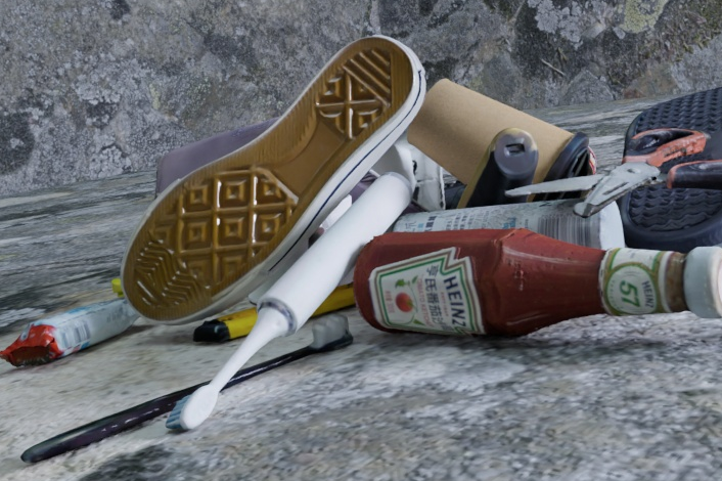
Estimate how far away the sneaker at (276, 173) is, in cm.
62.4
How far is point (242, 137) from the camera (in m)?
0.740
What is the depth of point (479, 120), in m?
0.696
